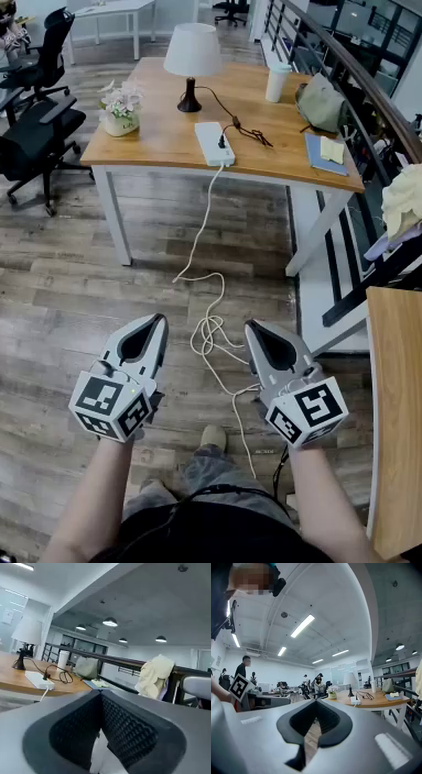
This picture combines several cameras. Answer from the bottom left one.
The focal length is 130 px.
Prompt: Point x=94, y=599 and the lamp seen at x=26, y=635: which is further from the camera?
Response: point x=94, y=599

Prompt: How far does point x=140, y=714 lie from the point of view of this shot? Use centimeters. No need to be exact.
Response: about 8 centimeters

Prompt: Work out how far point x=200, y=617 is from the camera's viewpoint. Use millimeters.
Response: about 3675 millimeters

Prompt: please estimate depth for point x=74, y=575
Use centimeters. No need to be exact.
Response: about 361 centimeters

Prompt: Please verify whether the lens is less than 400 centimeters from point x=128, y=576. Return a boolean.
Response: true

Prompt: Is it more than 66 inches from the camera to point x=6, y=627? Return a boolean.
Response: true

